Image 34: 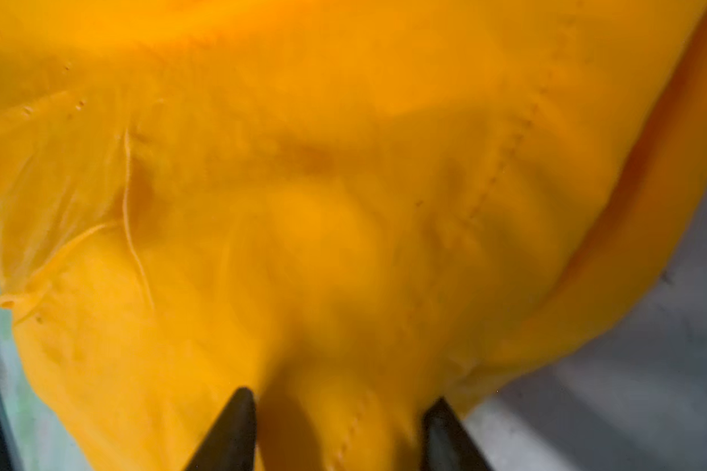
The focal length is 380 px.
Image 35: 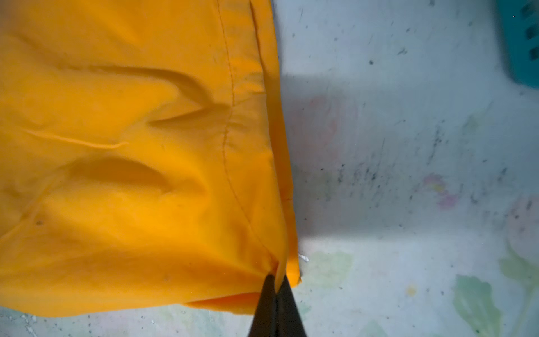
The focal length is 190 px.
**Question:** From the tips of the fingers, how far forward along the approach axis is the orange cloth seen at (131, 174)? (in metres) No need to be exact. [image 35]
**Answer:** 0.05 m.

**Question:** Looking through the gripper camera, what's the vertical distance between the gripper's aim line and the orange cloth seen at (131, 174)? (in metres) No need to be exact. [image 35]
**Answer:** 0.03 m up.

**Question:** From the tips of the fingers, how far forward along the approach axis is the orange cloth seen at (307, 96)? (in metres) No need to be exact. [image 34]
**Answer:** 0.06 m.

